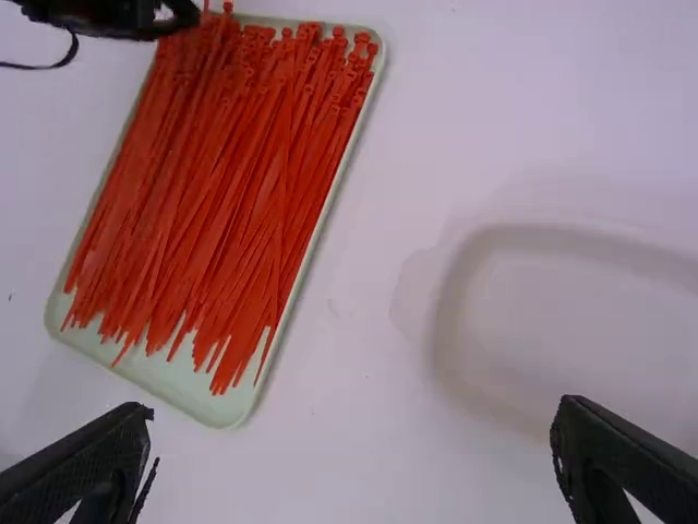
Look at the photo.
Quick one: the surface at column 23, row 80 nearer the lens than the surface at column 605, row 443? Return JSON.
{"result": false}
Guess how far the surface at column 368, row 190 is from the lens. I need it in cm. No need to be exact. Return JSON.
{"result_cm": 36}
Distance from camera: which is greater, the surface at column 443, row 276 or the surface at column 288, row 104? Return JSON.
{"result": "surface at column 288, row 104"}
